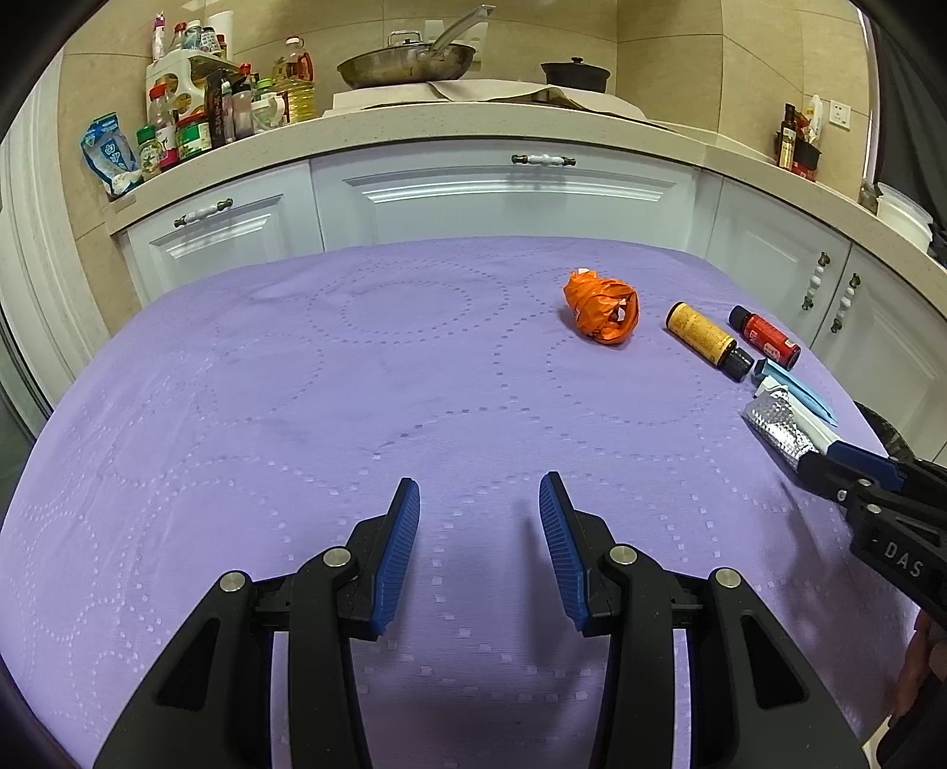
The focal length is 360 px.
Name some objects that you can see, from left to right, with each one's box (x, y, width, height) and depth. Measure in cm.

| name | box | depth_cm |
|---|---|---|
| light blue plastic object | [370, 481, 50, 155] | 8.0 |
| light blue plastic object | [539, 474, 51, 158] | 8.1 |
| orange crumpled wrapper | [563, 270, 76, 75] | 21.9 |
| yellow bottle | [666, 302, 88, 80] | 20.6 |
| red bottle | [729, 305, 72, 65] | 22.7 |

